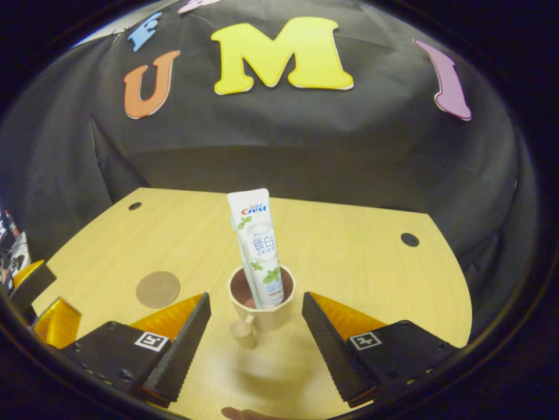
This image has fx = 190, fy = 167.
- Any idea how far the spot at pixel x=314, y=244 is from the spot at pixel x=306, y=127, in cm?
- Looks like 30.2 cm.
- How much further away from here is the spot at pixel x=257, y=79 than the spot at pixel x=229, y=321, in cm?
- Just about 12.8 cm.
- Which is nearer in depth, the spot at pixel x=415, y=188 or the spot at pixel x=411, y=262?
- Pretty sure it's the spot at pixel x=411, y=262.
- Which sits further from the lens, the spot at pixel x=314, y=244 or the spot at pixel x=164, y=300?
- The spot at pixel x=314, y=244 sits farther back.
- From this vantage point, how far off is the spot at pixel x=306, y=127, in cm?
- Approximately 39.8 cm.
